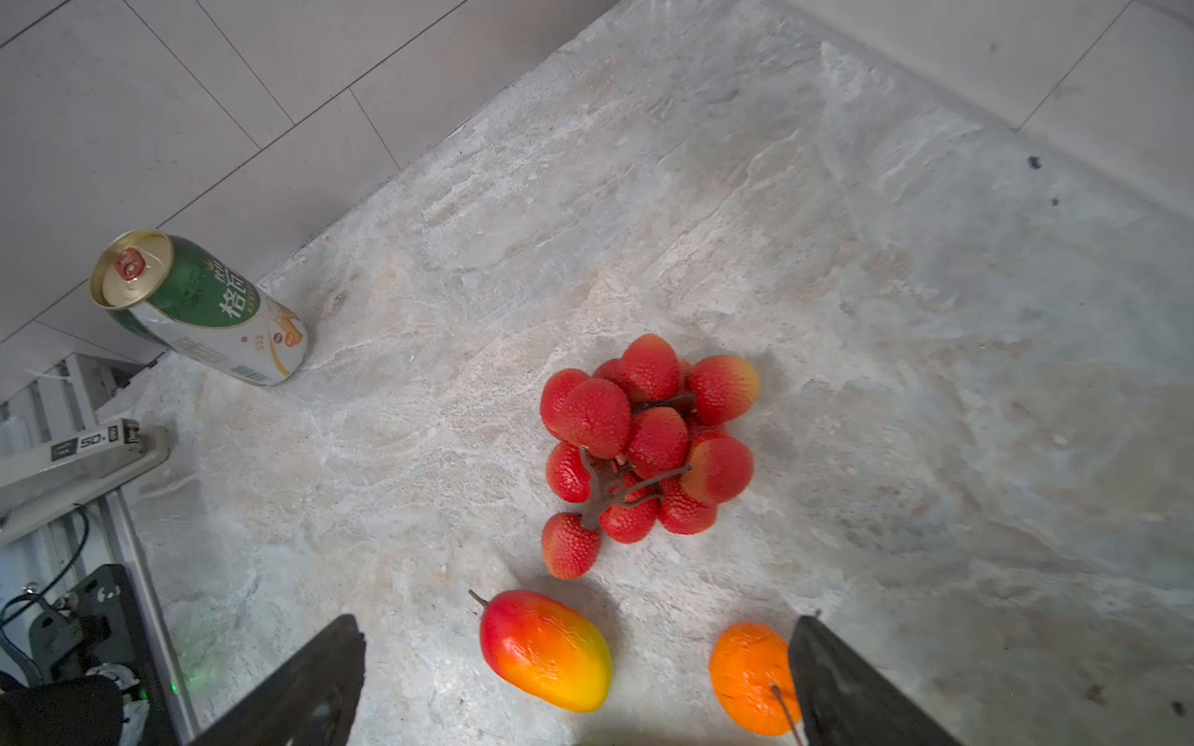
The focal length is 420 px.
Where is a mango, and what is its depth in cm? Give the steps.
Location: (545, 648)
Edge pixels: (481, 618), (611, 680)
Size in pixels = sqrt((611 - 481)^2 + (680 - 618)^2) = 144 px
True size ≈ 8.0 cm
Distance = focal length * true size / size in pixels = 420 * 8.0 / 144 = 23.3 cm
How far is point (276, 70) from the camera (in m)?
0.372
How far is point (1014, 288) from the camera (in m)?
0.286
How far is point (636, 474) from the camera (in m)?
0.244
